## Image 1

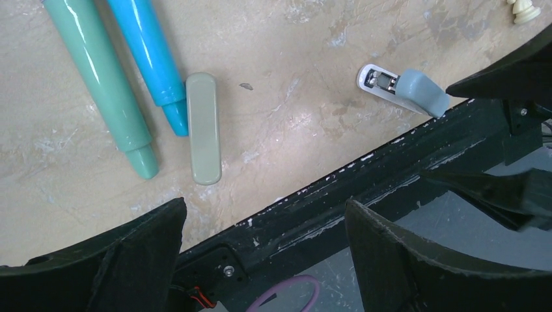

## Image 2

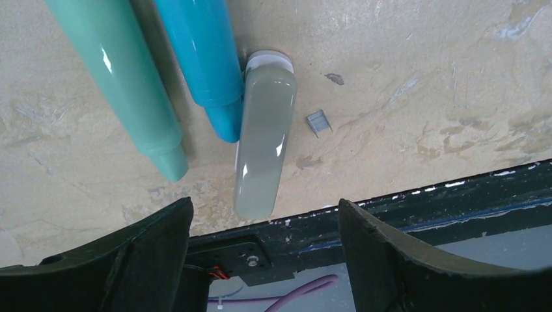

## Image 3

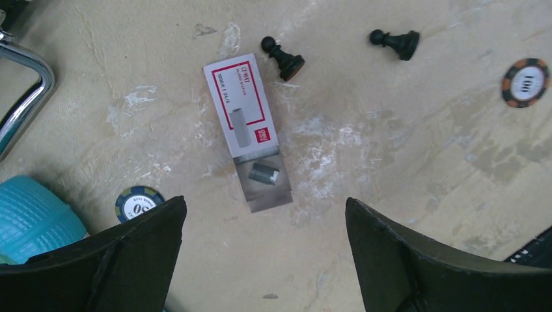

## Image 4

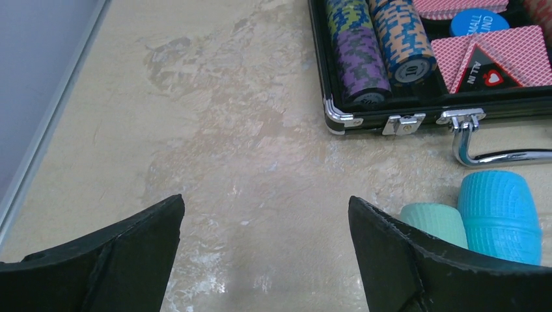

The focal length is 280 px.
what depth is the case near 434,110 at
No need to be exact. 21 centimeters
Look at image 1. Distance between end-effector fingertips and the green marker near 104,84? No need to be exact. 19 centimeters
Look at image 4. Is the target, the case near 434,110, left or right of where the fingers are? Right
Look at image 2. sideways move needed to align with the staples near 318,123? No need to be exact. Right 4 centimeters
